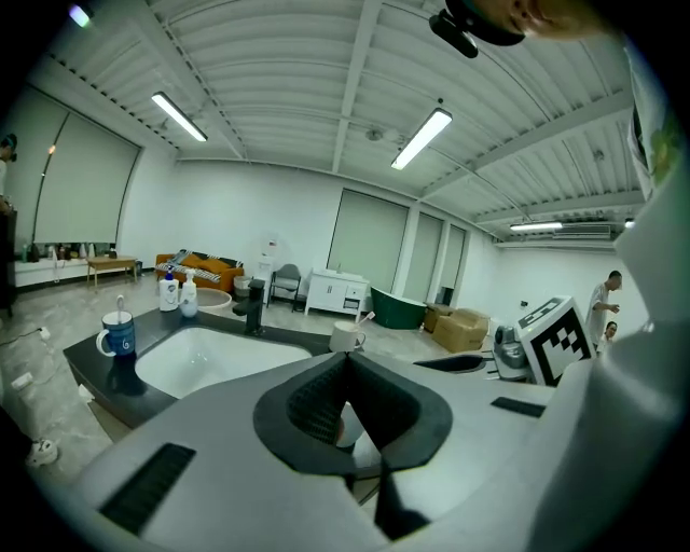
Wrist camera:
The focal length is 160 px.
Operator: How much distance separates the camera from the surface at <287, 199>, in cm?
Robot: About 307.6 centimetres.
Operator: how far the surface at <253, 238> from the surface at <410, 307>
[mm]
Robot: About 3429 millimetres.
